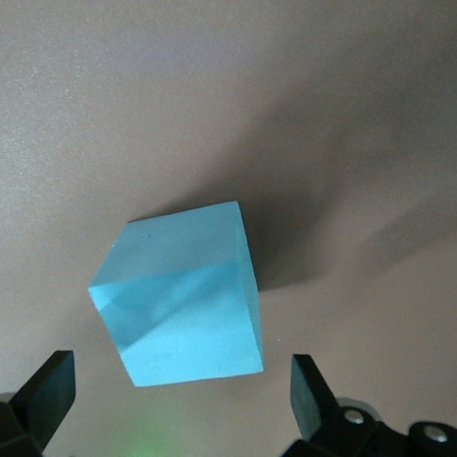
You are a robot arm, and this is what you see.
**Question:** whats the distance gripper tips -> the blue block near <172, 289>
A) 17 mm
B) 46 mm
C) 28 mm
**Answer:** B) 46 mm

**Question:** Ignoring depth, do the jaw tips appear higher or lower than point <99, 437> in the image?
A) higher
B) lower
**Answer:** A) higher

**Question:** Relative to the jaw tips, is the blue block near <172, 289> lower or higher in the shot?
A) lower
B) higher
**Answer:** B) higher

